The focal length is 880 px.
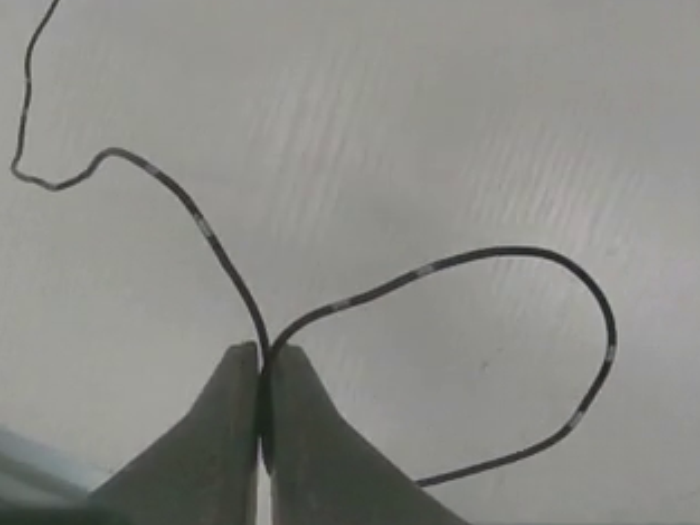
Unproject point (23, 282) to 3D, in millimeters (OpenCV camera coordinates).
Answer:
(-121, 7, 312)

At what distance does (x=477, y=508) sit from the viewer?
318 mm

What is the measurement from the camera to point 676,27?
293mm

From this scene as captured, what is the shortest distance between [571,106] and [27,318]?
0.682 feet

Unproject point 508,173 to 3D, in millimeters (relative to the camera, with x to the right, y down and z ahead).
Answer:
(53, -31, 302)

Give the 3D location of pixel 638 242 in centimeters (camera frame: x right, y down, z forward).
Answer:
(9.7, -0.7, 30.3)

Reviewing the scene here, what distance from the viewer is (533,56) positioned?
0.972 ft

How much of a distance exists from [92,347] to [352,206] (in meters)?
0.109

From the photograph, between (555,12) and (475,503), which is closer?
(555,12)

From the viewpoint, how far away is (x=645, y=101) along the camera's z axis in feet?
0.974

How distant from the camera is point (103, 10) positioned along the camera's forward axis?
0.298 meters

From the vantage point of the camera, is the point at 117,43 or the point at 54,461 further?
the point at 54,461

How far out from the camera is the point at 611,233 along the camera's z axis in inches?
11.94

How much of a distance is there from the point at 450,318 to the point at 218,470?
0.227m

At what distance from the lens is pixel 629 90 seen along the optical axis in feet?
0.974

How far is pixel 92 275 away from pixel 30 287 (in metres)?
0.025

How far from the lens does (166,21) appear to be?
29.8 cm

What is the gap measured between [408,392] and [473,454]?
0.107 ft

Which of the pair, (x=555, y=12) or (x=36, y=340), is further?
(x=36, y=340)

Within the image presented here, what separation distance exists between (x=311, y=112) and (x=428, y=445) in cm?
12.6

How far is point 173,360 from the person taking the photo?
31.4 cm
